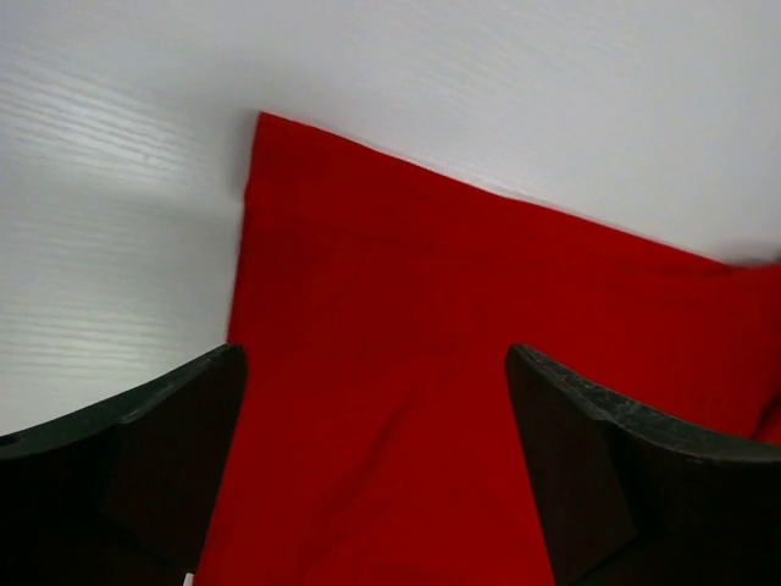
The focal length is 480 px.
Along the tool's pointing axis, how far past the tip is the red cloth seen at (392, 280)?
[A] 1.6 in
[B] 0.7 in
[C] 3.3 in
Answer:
C
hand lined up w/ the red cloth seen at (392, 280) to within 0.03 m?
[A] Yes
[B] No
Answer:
B
